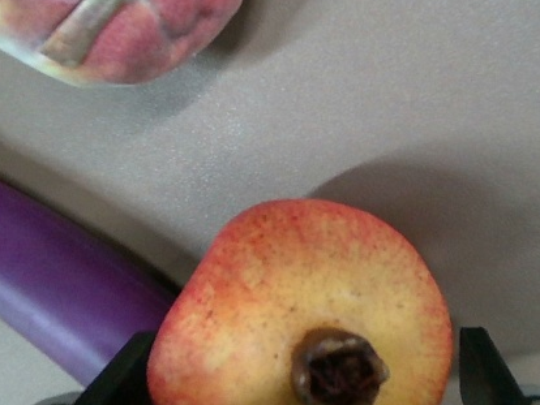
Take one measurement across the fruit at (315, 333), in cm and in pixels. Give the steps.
Physical size ≈ 6.6 cm
Edge pixels: (158, 333), (451, 333)
Size in the image = 451 - 158 = 293 px
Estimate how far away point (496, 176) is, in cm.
15.1
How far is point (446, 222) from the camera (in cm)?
15.7
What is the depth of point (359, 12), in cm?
15.3
